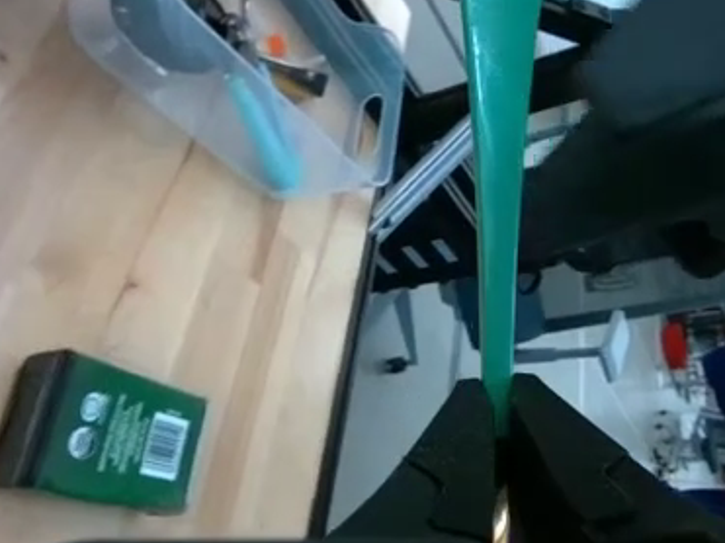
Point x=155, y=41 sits 32.7 cm from the camera.
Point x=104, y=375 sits 29.1 cm from the camera.
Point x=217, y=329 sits 39.0 cm from the camera.
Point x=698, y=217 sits 13.8 cm from the camera.
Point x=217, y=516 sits 36.5 cm from the camera.
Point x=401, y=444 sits 208.9 cm from the camera.
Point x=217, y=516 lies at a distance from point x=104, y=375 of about 12.3 cm.
